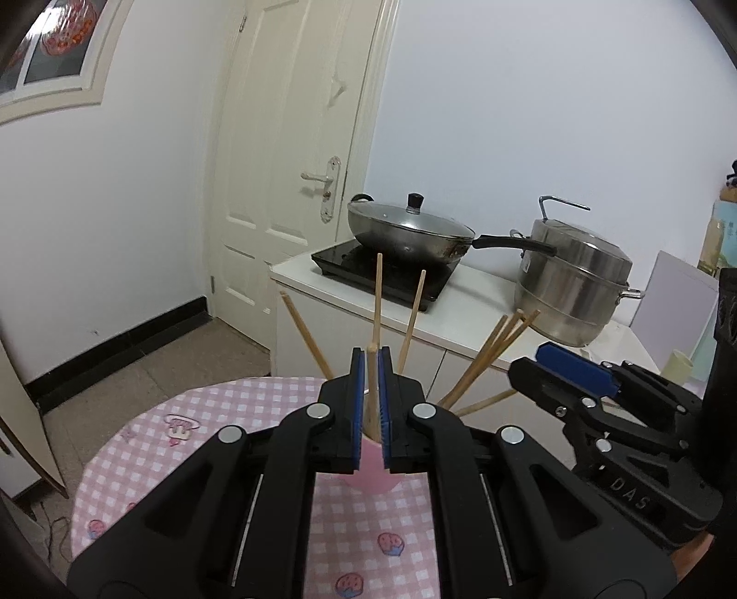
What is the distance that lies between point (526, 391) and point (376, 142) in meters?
0.95

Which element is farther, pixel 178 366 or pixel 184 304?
pixel 184 304

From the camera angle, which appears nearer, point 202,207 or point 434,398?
point 434,398

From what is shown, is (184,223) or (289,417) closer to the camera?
(289,417)

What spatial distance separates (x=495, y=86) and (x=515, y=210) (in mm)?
412

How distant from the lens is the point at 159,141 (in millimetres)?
977

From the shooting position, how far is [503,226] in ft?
2.66

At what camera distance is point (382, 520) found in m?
0.23

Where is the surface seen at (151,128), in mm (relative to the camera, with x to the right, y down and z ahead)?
(-1055, -751, 906)

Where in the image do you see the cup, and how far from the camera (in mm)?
(372, 465), 231 mm

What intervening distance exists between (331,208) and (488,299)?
2.167 ft

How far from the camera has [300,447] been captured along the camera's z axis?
0.06m

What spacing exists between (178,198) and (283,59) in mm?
890

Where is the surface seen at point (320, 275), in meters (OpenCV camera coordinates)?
(-0.109, -0.020, 0.616)

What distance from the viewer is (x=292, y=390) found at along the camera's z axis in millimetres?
385

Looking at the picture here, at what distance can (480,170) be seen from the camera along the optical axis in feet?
2.59

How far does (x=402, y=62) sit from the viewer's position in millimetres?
759

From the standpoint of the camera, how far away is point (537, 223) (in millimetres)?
557
